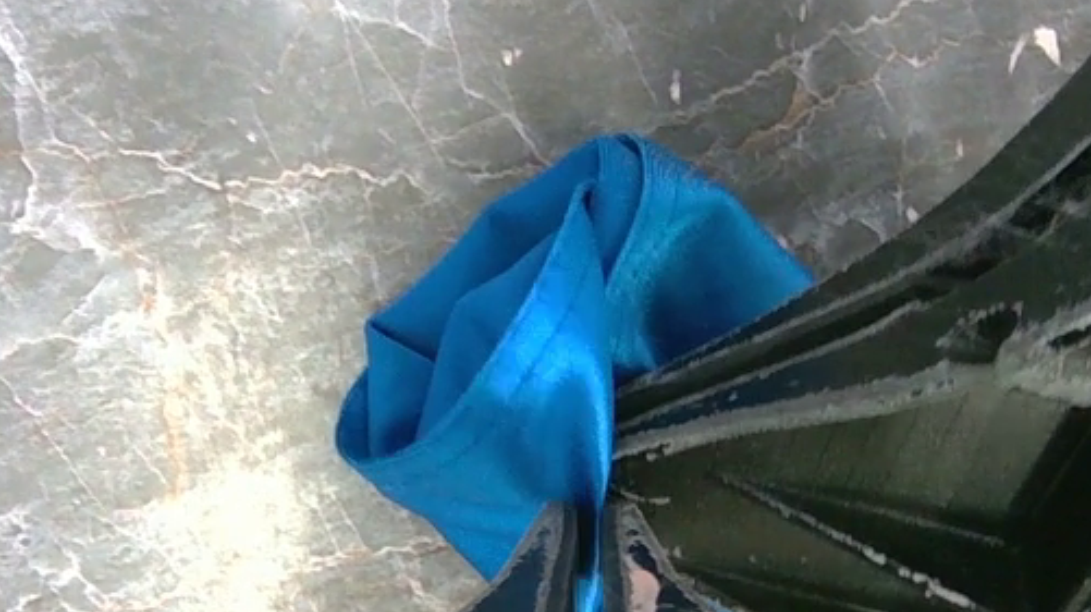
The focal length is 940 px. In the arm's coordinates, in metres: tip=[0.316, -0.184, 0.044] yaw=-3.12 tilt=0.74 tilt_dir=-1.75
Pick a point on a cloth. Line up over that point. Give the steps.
Cloth: pixel (615, 262)
Where the gripper would land: (588, 526)
Gap right in the image ≈ 0.005 m
Gap up in the image ≈ 0.041 m
Image right, in the arm's axes = (cos(yaw), sin(yaw)) = (cos(-3.12), sin(-3.12)) = (-1.000, -0.022)
Image up, in the arm's axes = (-sin(yaw), cos(yaw)) = (0.022, -1.000)
Move = gap right × image right + gap up × image up = 0.005 × (-1.000, -0.022) + 0.041 × (0.022, -1.000) = (-0.004, -0.041) m
Target = tip + move = (0.316, -0.184) + (-0.004, -0.041) = (0.312, -0.225) m
Length of the move = √((-0.004)² + (-0.041)²) = 0.041 m
Lined up already (within 0.02 m)? 0.041 ≥ 0.02, so no
